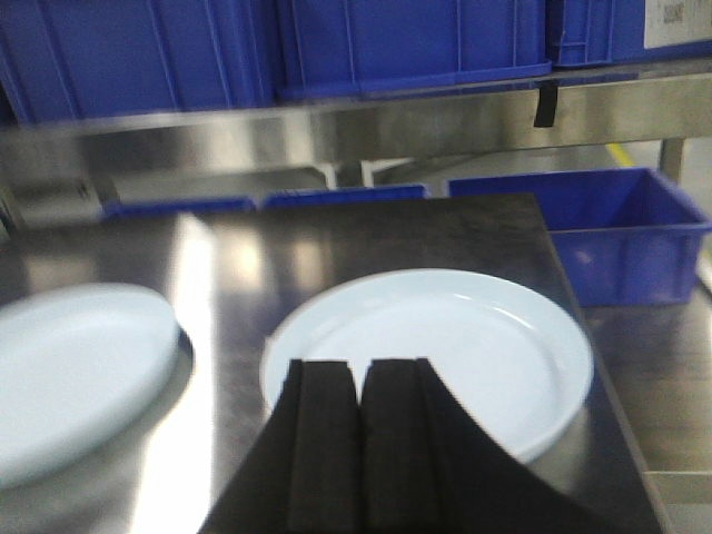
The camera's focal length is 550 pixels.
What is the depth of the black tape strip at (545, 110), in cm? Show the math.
True size ≈ 4.5 cm
Edge pixels: (543, 127), (551, 81)
Apparent size = √((551 - 543)² + (127 - 81)²) = 47 px
Depth = focal length · true size / apparent size = 550 · 4.5 / 47 = 52.7 cm
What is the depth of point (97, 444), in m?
0.313
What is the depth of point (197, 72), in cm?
64.2
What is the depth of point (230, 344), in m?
0.387
